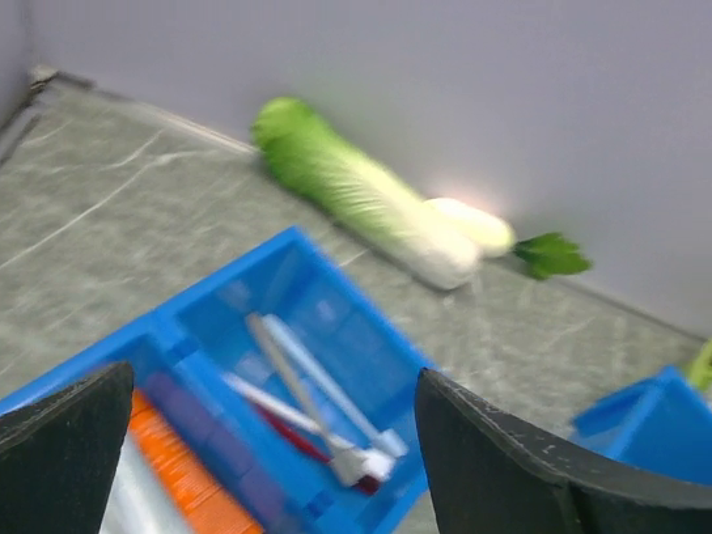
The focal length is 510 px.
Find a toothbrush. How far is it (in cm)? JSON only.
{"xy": [389, 441], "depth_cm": 46.4}
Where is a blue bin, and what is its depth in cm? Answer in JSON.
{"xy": [330, 529], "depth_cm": 32.1}
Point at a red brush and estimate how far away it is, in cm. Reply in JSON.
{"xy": [368, 484], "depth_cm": 44.8}
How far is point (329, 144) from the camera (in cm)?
56.5
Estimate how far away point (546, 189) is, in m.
0.614
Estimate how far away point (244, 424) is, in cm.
33.6
